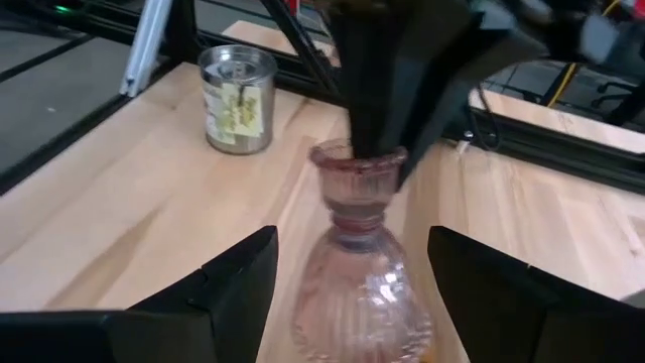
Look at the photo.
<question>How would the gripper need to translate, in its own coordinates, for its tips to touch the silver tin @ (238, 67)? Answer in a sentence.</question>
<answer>99 millimeters left, 49 millimeters up and 239 millimeters forward to get there.</answer>
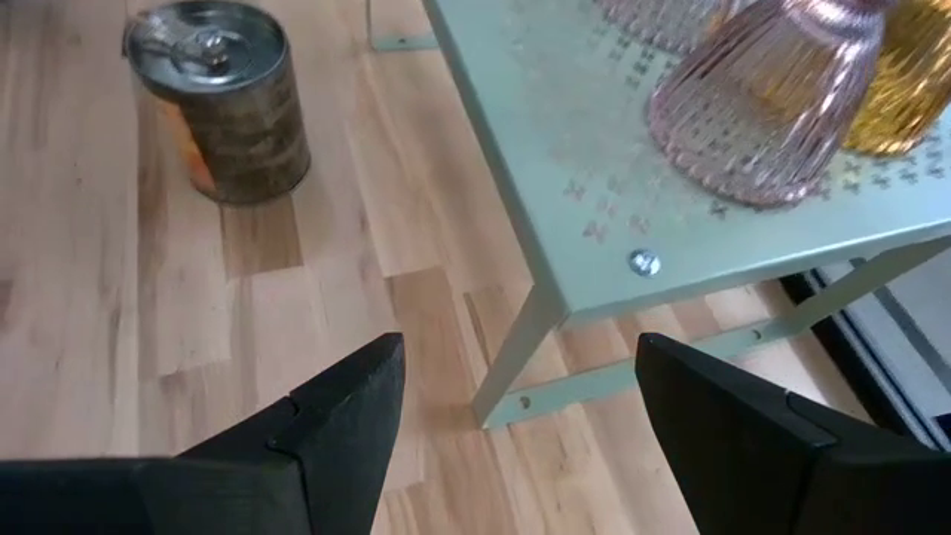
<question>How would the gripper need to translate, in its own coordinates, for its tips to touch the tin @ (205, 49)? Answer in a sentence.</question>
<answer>153 millimeters left, 75 millimeters up and 169 millimeters forward to get there.</answer>
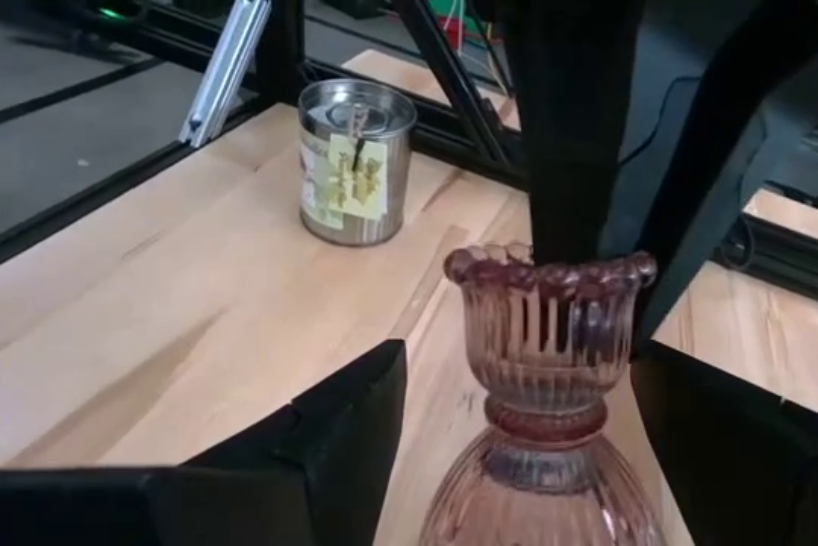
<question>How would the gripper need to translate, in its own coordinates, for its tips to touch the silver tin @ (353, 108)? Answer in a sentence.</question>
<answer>94 millimeters left, 45 millimeters up and 234 millimeters forward to get there.</answer>
